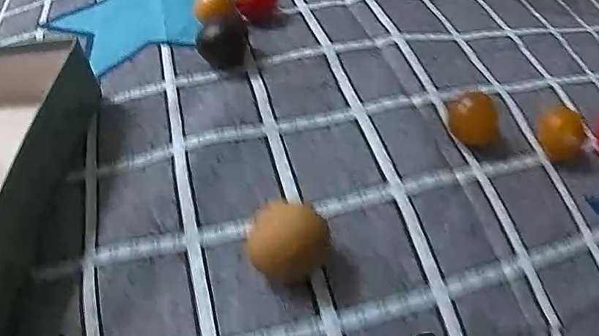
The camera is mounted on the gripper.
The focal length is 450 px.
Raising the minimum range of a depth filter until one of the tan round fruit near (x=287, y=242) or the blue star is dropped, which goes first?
the tan round fruit
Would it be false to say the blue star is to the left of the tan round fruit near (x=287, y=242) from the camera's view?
no
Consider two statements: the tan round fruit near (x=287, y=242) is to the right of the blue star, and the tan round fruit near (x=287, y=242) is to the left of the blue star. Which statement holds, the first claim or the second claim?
the first claim
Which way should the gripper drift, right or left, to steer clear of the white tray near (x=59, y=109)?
right
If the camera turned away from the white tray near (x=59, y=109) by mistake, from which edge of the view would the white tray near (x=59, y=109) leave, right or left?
left
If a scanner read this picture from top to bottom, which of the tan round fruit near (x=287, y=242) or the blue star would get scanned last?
the tan round fruit
